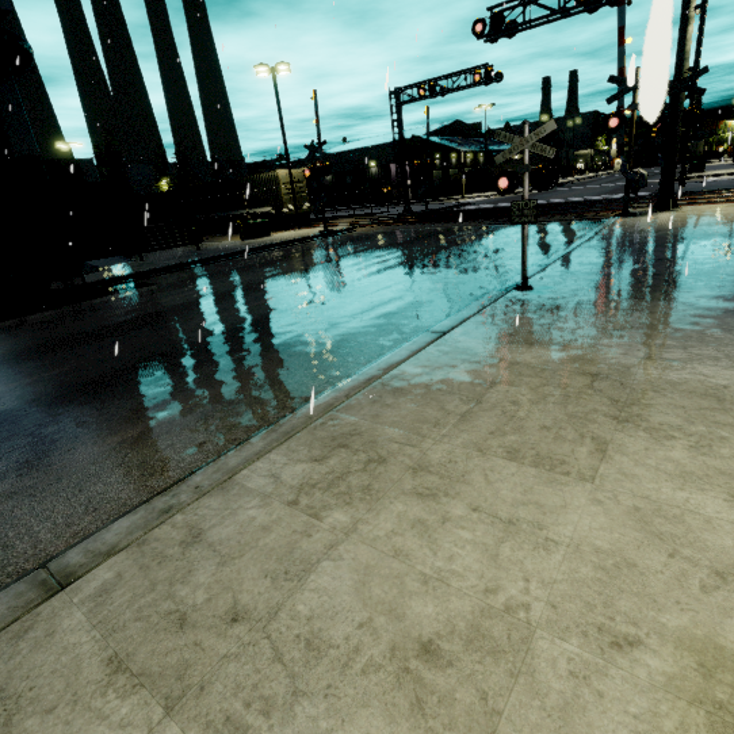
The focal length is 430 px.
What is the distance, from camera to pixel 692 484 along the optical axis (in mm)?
2926

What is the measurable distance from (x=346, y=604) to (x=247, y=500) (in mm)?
1270

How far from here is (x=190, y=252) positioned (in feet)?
77.5

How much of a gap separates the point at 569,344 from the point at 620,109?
15295 mm

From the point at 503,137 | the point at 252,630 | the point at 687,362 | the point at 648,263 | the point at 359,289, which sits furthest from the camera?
the point at 359,289

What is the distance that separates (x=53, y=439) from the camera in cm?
534

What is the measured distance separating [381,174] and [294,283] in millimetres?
54706

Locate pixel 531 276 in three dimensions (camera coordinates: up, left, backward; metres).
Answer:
(1.93, -3.49, -9.03)

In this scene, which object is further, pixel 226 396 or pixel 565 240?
pixel 565 240

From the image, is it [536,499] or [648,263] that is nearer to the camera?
[536,499]

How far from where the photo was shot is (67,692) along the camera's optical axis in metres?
2.20

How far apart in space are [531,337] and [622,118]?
14944 mm

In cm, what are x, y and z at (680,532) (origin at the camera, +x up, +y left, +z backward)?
(-98, -187, -258)

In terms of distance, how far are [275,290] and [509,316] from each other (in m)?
7.51

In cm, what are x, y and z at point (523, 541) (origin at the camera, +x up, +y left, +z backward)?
(-106, -96, -268)

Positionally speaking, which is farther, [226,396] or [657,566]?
[226,396]

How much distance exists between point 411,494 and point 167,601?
165cm

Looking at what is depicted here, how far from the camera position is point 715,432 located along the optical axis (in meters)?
3.41

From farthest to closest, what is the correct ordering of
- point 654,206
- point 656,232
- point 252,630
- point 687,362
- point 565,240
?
1. point 654,206
2. point 565,240
3. point 656,232
4. point 687,362
5. point 252,630

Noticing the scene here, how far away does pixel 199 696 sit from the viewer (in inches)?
82.5

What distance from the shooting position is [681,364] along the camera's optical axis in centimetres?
454

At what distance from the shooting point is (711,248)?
9.59 m

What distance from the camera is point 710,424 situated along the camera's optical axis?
138 inches
